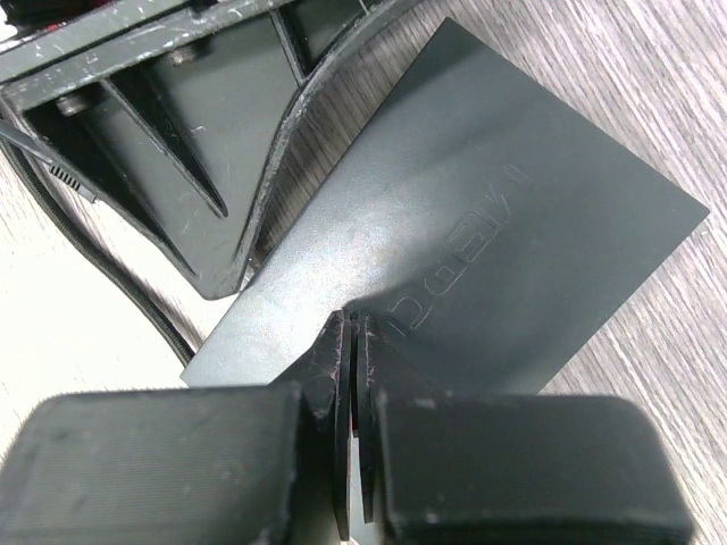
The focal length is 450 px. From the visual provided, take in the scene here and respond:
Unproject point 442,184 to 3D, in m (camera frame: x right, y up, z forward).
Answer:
(0.025, 0.028, 0.144)

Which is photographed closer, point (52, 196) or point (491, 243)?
point (491, 243)

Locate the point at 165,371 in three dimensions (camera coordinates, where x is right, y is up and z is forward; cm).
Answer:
(-8.9, -4.4, 19.6)

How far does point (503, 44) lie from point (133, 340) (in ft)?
0.638

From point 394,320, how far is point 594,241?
68 millimetres

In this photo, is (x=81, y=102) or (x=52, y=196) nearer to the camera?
(x=81, y=102)

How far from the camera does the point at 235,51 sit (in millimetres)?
103

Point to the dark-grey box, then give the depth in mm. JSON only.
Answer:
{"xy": [489, 216], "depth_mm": 142}

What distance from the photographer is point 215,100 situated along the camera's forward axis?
0.364 ft

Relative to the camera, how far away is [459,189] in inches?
5.64

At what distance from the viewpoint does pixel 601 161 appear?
0.445 feet

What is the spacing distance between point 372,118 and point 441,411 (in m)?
0.127

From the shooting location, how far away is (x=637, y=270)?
13.6cm

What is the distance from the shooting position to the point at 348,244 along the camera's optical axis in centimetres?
15.1

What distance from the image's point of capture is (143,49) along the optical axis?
9.2 cm

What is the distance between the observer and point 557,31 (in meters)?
0.154

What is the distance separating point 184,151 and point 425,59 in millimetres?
81
